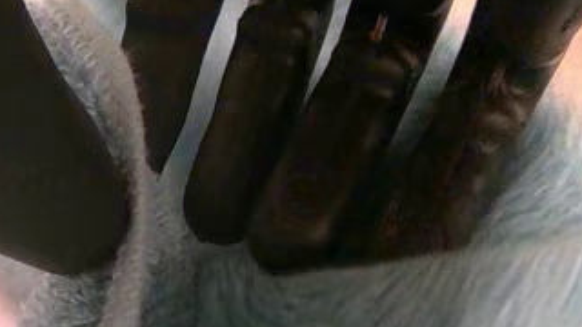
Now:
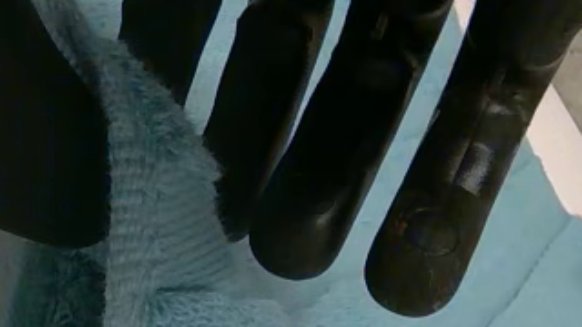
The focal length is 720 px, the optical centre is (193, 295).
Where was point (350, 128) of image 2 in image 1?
moved
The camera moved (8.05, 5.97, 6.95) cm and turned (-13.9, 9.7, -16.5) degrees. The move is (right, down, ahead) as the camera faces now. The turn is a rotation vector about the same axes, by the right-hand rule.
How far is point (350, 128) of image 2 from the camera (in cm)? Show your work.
Same point in image 1: it moved, so can't triangulate
Depth ≈ 12.0 cm
